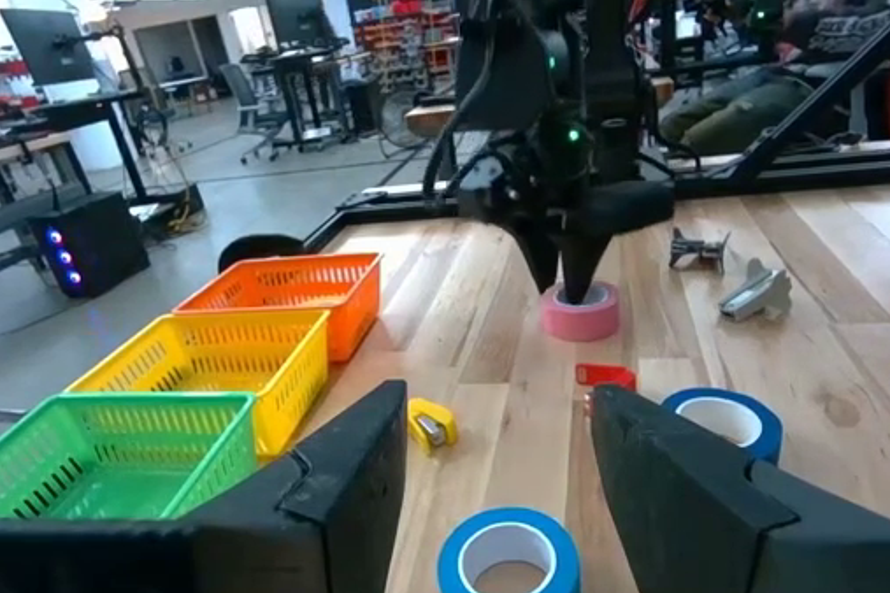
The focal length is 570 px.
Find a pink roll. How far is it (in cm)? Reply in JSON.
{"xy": [580, 323], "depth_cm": 43.6}
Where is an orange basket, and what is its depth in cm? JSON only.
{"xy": [315, 281], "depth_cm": 54.0}
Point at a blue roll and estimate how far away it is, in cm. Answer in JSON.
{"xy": [509, 534], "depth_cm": 26.2}
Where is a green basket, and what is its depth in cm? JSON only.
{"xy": [113, 455], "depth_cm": 37.2}
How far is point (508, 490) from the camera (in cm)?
31.7
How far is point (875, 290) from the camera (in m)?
0.443
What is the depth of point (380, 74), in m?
5.155
